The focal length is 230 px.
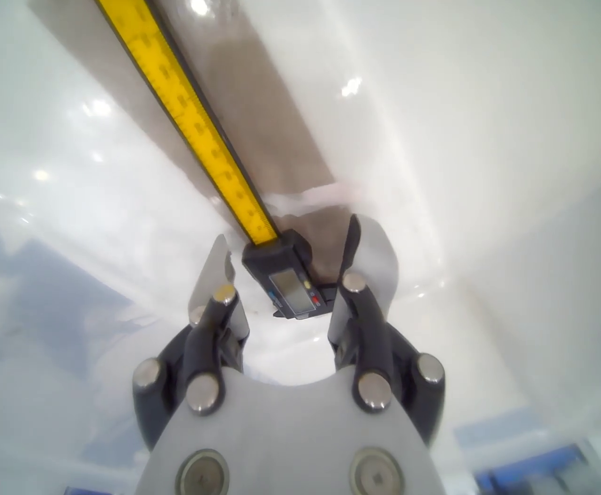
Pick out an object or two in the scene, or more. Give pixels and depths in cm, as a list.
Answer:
- caliper (188,107): 7.6 cm

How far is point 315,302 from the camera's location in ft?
0.43

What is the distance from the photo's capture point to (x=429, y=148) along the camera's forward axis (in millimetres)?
98

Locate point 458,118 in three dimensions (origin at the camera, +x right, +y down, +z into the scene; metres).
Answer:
(0.067, -0.054, 0.091)

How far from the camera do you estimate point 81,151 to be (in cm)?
8.6

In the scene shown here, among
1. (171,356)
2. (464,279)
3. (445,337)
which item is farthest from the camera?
(445,337)

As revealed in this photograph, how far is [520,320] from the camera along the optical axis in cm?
21.1

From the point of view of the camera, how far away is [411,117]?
89 mm

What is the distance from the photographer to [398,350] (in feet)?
0.24

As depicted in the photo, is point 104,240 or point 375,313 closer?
point 375,313

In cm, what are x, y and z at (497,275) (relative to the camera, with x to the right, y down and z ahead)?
(14.5, 2.1, 16.3)

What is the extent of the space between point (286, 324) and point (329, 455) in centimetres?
13.1

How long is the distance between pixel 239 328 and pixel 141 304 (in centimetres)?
10.7

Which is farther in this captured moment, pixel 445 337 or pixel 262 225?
pixel 445 337

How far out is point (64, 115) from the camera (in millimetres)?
77

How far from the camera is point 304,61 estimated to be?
7.4 centimetres

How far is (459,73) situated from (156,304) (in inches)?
8.03

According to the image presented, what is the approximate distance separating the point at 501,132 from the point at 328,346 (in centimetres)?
19.2
